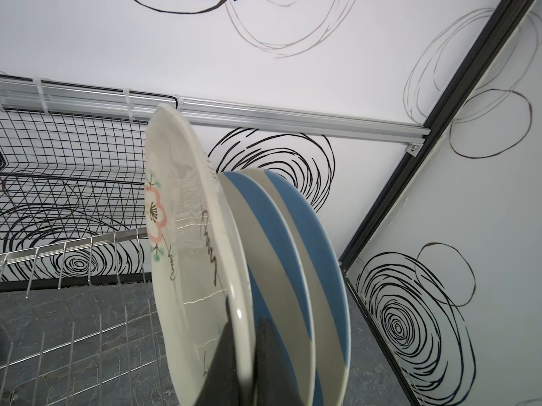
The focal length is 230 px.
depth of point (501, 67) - 0.443 m
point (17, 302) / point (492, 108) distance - 1.007 m
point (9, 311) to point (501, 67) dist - 1.043 m
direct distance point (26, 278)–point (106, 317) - 0.236 m
